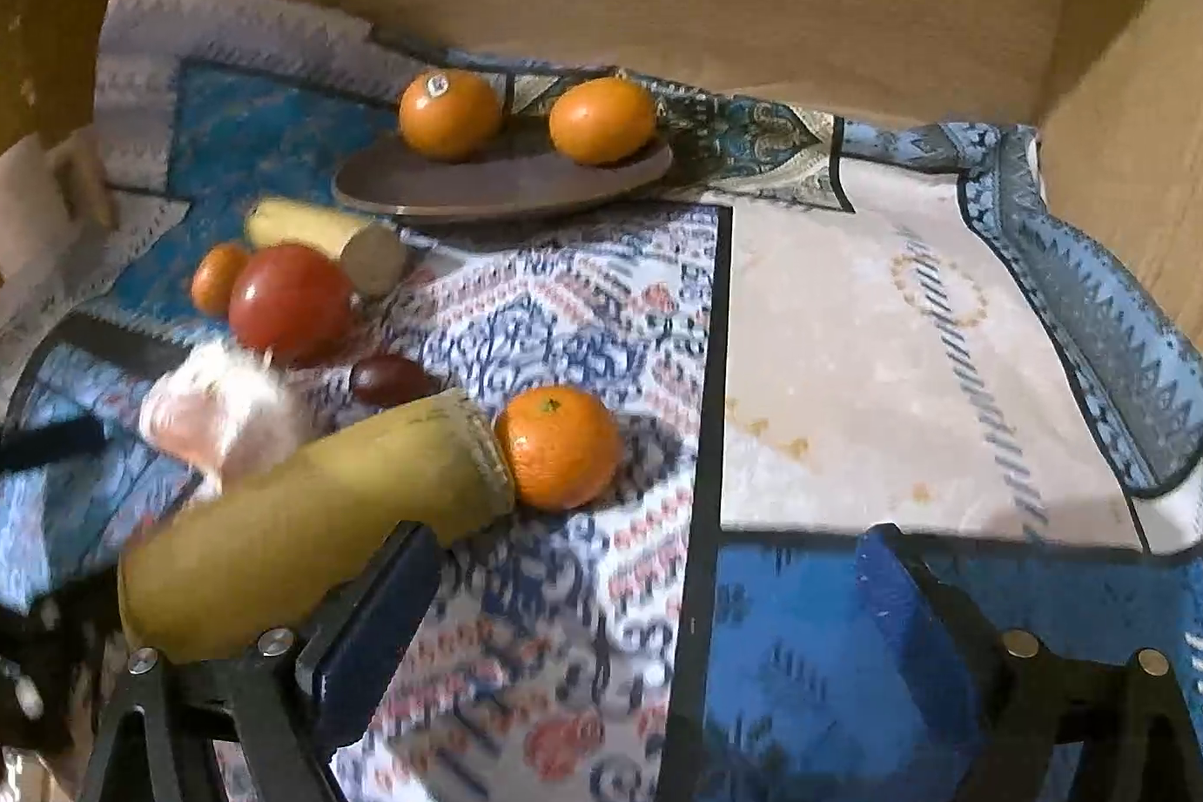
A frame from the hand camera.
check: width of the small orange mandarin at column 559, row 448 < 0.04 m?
Yes.
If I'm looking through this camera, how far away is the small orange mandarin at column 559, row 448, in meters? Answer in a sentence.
The camera is separated from the small orange mandarin at column 559, row 448 by 0.126 m.
